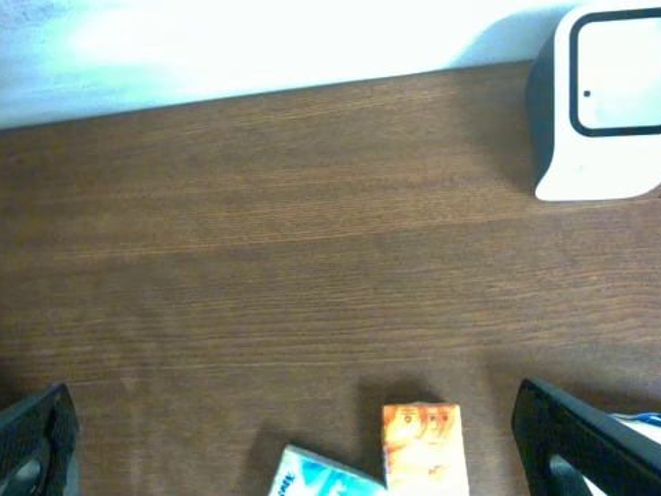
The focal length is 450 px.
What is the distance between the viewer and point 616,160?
33.0cm

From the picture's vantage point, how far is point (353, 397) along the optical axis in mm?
346

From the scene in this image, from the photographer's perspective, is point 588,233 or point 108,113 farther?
point 108,113

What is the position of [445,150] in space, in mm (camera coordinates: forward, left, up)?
(400, -100, 85)

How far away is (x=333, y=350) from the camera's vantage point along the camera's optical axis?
0.36 metres

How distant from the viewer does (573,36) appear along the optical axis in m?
0.33

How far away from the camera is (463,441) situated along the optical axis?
33.5cm

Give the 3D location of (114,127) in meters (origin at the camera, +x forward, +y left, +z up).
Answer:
(0.424, 0.212, 0.119)

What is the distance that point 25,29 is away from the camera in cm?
32.7

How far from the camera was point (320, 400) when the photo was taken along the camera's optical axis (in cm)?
34.7

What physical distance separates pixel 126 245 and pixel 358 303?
0.21 meters

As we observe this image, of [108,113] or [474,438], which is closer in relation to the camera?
[474,438]

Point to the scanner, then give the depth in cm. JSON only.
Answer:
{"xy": [612, 102], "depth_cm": 32.7}

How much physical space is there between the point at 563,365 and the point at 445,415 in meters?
0.10

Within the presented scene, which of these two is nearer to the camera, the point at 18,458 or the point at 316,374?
the point at 18,458

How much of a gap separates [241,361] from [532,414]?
0.29 m

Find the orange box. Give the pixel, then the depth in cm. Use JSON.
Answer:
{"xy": [423, 444], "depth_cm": 30.8}

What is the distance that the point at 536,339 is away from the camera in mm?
353

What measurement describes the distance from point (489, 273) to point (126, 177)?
1.097 ft
